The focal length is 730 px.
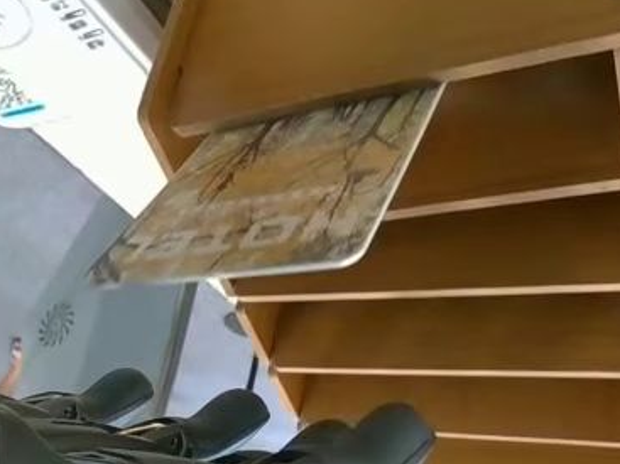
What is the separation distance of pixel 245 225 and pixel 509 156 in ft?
0.219

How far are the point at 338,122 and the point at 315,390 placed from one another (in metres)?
0.115

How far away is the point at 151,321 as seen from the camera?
139.7cm

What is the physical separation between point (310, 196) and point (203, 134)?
0.199 ft

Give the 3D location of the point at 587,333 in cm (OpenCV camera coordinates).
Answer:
(6.6, 2.5, 18.6)

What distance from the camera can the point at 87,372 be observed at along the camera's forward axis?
1.238m

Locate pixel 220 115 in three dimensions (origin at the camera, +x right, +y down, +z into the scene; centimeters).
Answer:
(-2.2, -2.7, 17.2)

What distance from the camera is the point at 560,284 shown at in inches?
6.49

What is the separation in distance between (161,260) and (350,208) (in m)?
0.034

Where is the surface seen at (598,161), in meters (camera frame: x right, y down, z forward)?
(0.056, -0.014, 0.153)

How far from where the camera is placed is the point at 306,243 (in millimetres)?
112

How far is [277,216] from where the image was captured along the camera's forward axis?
0.408 ft

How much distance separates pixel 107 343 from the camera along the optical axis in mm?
1291

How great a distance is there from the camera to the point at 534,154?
0.527 feet

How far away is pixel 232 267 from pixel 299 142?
0.044 metres

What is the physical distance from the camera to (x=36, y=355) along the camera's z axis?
50.89 inches

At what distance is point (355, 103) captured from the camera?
0.157m
